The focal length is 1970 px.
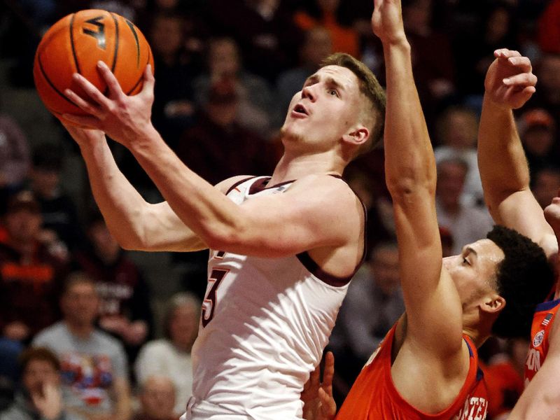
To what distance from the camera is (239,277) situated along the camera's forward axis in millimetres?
6965

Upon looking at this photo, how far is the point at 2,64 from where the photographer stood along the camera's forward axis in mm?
19187

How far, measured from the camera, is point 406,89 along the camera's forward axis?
266 inches

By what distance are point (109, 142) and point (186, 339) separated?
11.2ft

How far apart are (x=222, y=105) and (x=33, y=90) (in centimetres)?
260

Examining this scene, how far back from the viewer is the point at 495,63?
314 inches

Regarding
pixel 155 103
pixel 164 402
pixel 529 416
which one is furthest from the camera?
pixel 155 103

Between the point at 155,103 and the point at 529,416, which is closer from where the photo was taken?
the point at 529,416

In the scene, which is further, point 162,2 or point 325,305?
point 162,2

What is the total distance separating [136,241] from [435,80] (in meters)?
14.1

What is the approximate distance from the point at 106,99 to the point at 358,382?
2028 mm

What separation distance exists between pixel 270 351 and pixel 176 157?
101 cm

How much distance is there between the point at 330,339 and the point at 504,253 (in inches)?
277

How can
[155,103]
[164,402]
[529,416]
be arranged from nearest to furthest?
[529,416], [164,402], [155,103]

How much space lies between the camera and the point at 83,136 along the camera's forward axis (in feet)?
24.7

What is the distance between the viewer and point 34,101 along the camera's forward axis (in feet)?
61.2

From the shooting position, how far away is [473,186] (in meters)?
18.4

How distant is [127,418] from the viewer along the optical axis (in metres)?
14.0

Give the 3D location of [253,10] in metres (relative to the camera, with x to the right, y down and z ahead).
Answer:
(-0.28, -2.07, 20.50)

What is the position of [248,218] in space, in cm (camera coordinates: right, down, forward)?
(-10, 3, 626)

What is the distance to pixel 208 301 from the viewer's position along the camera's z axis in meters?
7.05

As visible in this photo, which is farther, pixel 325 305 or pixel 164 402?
pixel 164 402

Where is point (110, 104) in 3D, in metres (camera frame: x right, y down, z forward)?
(-0.52, -0.32, 6.05)
